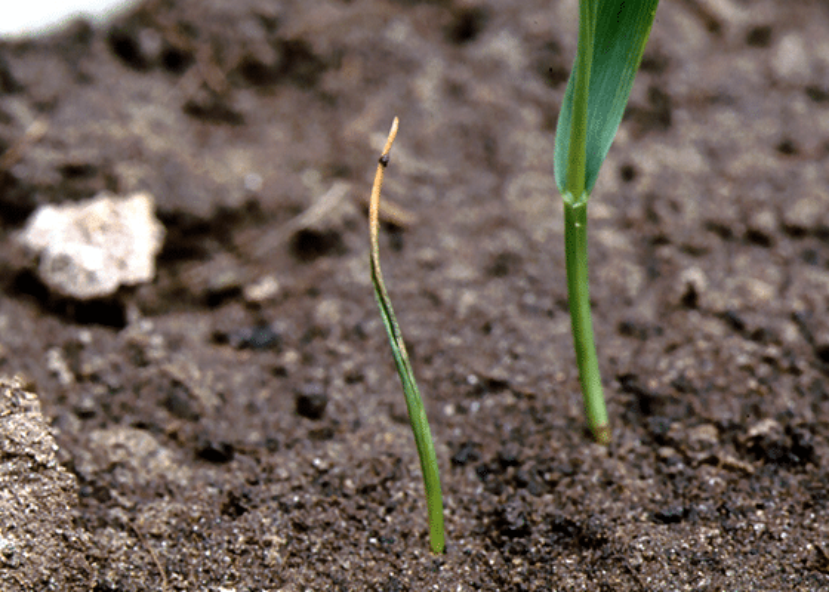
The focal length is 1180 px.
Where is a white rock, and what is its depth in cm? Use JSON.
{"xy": [95, 244], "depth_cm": 19.7}
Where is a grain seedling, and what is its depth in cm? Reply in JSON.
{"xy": [404, 363], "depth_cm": 14.6}
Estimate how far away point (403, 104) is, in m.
0.24
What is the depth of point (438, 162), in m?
0.23
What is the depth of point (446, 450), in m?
0.18
